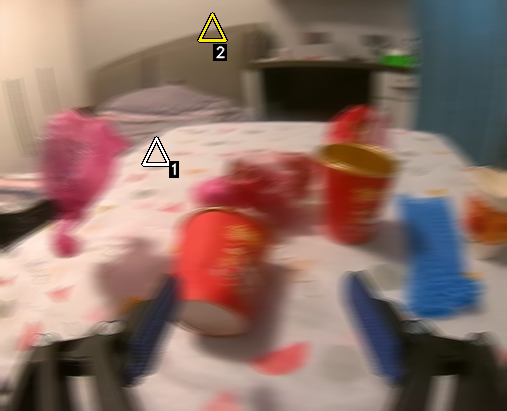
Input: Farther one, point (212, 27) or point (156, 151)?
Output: point (212, 27)
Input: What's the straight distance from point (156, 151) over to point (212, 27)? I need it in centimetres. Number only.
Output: 164.7
